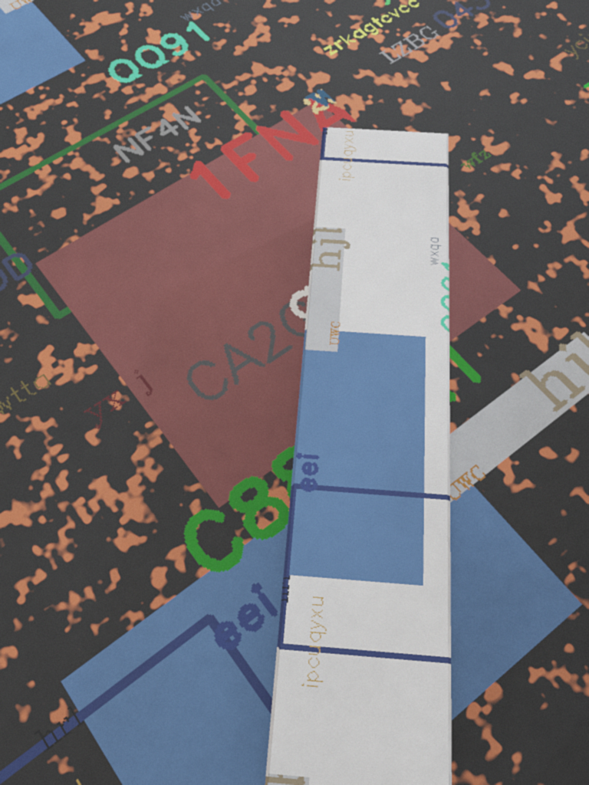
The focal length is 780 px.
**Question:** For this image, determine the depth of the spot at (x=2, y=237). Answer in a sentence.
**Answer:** From the viewpoint of this photo, the spot at (x=2, y=237) is 298 mm away.

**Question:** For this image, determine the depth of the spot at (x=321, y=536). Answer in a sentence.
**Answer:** From the viewpoint of this photo, the spot at (x=321, y=536) is 198 mm away.

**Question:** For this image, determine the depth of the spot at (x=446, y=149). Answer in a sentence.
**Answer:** From the viewpoint of this photo, the spot at (x=446, y=149) is 253 mm away.

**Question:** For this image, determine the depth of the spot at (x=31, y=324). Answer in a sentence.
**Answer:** From the viewpoint of this photo, the spot at (x=31, y=324) is 280 mm away.

